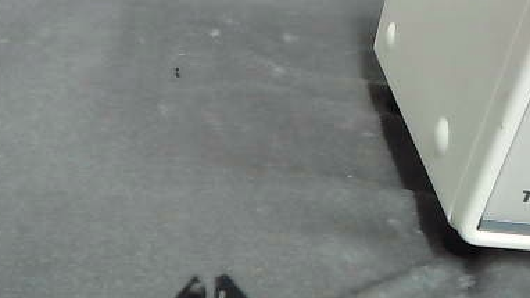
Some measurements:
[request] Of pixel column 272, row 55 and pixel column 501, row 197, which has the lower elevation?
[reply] pixel column 272, row 55
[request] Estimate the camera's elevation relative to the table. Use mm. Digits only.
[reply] 209
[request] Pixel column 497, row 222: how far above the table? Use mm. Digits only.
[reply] 36
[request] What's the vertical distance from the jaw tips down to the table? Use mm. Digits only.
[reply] 117
